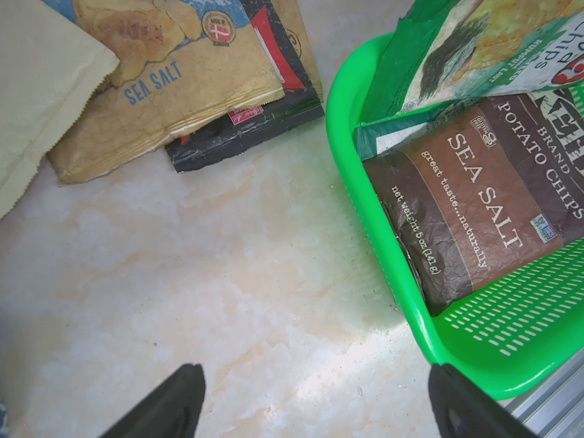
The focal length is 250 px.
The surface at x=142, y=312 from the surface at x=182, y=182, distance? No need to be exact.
Roughly 5 inches.

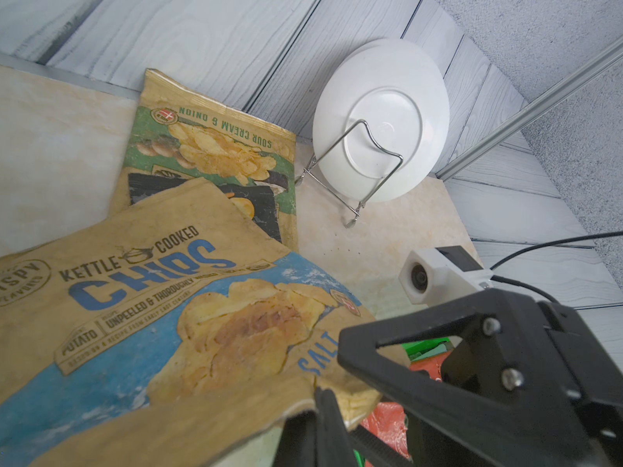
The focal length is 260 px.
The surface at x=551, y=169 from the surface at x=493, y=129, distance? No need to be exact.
Roughly 6 inches.

